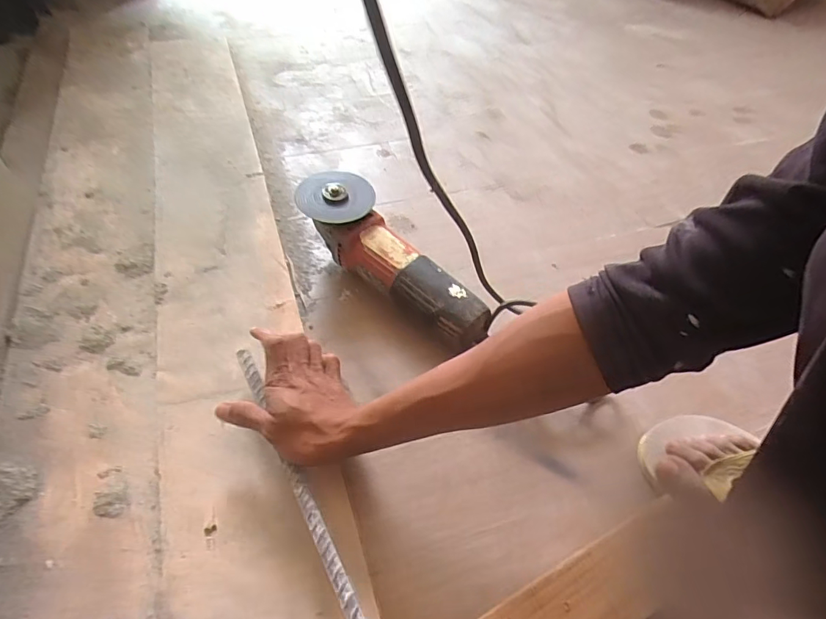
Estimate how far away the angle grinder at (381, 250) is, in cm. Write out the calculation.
Edges: (308, 176), (472, 347)
True size ≈ 27.1 cm
Apparent size = √((472 − 308)² + (347 − 176)²) = 237 px
Focal length ≈ 480 px
Distance from the camera = focal length × true size / apparent size = 480 × 27.1 / 237 = 54.9 cm
